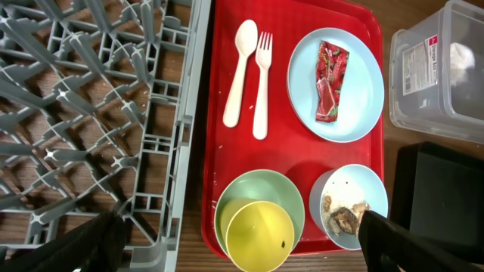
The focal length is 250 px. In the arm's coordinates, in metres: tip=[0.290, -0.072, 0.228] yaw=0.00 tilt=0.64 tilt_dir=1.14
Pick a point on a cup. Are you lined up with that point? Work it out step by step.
Cup: at (260, 234)
Spot straight below the gripper: (187, 182)
Offset right in the picture ≈ 0.091 m
Offset up in the picture ≈ -0.066 m
Picture right, in the arm's axes = (cos(yaw), sin(yaw)) = (cos(0.00), sin(0.00)) = (1.000, 0.000)
Picture up, in the arm's axes = (-sin(yaw), cos(yaw)) = (0.000, 1.000)
Move = offset right * picture right + offset up * picture up = 0.091 * (1.000, 0.000) + (-0.066) * (0.000, 1.000) = (0.091, -0.066) m
Goal = tip + move = (0.290, -0.072) + (0.091, -0.066) = (0.381, -0.138) m
Distance to move = sqrt(0.091^2 + (-0.066)^2) = 0.112 m
Lined up (within 0.02 m)? 0.112 >= 0.02, so no
